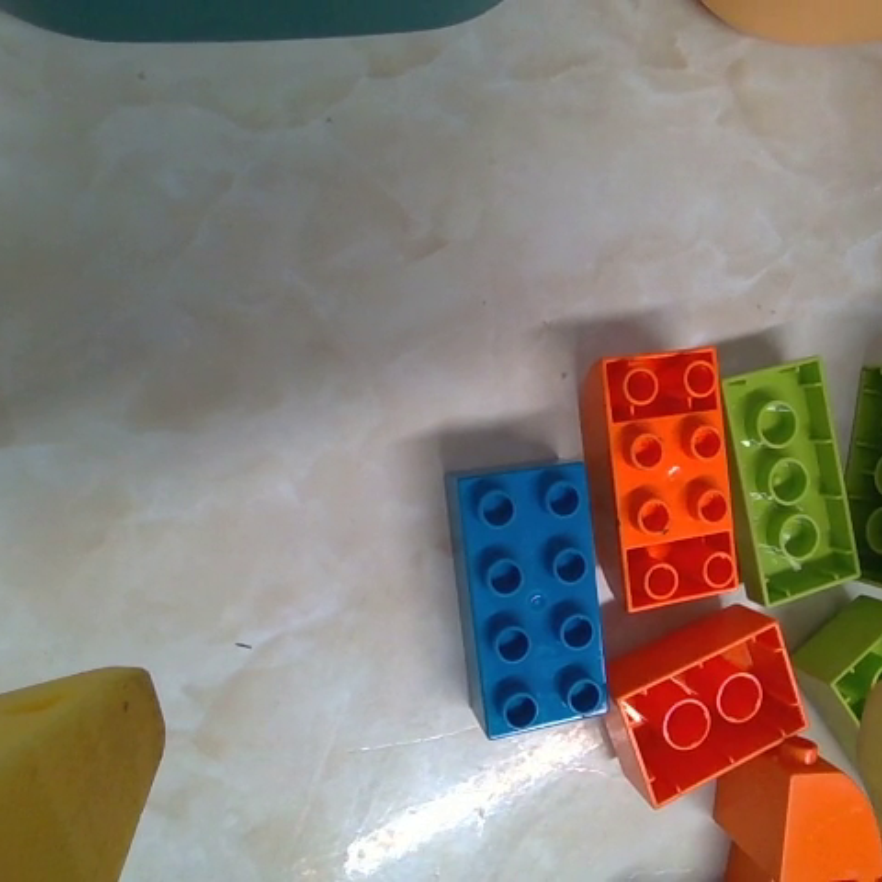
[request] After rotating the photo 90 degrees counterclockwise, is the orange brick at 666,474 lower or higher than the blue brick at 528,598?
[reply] higher
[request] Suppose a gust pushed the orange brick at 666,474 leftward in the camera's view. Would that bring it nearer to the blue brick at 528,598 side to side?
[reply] yes
